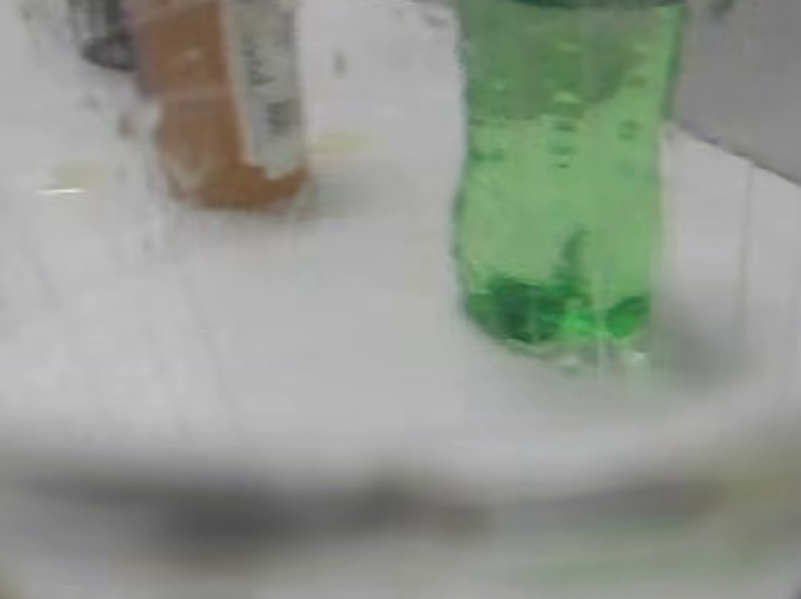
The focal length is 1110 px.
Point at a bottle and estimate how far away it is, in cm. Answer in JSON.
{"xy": [573, 14], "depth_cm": 24.8}
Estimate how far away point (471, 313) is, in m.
0.313
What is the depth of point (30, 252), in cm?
33.3
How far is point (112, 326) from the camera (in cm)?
30.3
